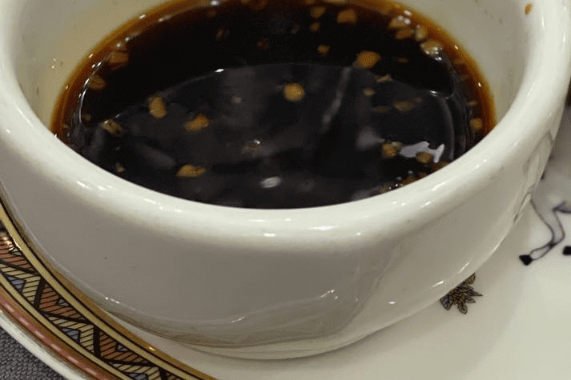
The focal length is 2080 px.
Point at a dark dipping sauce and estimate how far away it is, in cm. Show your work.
Position in the image: (276, 97)
Edge pixels: (59, 101), (489, 97)
Size in the image = √((489 − 59)² + (101 − 97)²) = 430 px
Real size ≈ 6.2 cm
Distance = focal length × real size / size in the image = 2080 × 6.2 / 430 = 30.0 cm
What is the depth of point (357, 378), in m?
0.278
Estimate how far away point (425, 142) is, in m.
0.295
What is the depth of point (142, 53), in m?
0.303
